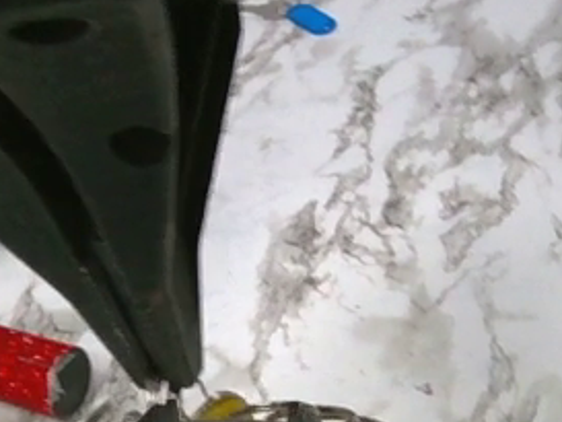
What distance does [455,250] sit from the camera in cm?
46.3

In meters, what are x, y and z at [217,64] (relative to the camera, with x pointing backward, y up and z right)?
(-0.163, 0.028, -0.013)

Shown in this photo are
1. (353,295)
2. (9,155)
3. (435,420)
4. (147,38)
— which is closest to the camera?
(147,38)

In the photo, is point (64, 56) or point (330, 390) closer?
point (64, 56)

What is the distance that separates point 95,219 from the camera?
0.12 meters

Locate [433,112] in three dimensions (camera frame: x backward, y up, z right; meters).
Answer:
(-0.555, 0.064, 0.102)

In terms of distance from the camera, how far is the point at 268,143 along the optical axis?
0.56 m

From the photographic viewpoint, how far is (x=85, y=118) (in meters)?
0.10

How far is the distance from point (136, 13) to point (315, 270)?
1.295 feet

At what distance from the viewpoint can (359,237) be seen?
0.48 m

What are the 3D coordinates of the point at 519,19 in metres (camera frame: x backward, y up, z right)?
(-0.619, 0.138, 0.175)

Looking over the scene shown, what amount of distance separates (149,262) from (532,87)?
0.48 m

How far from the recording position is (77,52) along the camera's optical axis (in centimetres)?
8.4

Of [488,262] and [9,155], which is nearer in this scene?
[9,155]

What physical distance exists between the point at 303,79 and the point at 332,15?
8.4cm

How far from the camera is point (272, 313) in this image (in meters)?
0.45

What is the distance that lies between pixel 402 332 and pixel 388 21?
29.9cm

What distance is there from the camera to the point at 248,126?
1.876ft

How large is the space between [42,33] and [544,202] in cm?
43.9

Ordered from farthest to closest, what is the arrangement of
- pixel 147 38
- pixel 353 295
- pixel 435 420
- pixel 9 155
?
pixel 353 295 → pixel 435 420 → pixel 9 155 → pixel 147 38

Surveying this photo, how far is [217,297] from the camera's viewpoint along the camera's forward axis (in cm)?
46.1

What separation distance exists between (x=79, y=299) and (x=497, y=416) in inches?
11.46

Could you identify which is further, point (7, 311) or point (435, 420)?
point (7, 311)
